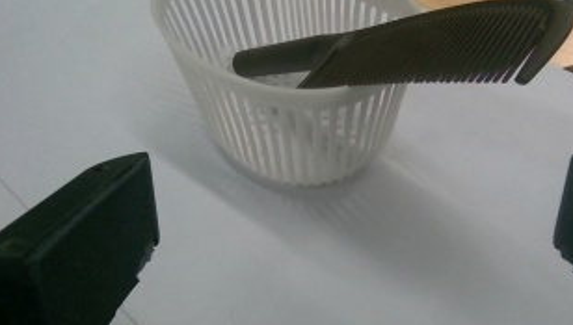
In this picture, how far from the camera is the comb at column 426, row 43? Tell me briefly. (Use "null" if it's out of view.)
Depth: 14.6 centimeters.
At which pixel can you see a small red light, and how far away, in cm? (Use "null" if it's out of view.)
null
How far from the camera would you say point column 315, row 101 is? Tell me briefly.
It's roughly 16.4 centimeters from the lens.
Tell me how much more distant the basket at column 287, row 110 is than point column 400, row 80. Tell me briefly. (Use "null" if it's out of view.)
I'd say 3.6 centimeters.
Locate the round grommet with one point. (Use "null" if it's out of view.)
null
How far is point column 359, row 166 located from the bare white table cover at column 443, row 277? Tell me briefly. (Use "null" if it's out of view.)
Roughly 7.5 centimeters.
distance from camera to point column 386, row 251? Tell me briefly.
It's about 21.8 centimeters away.
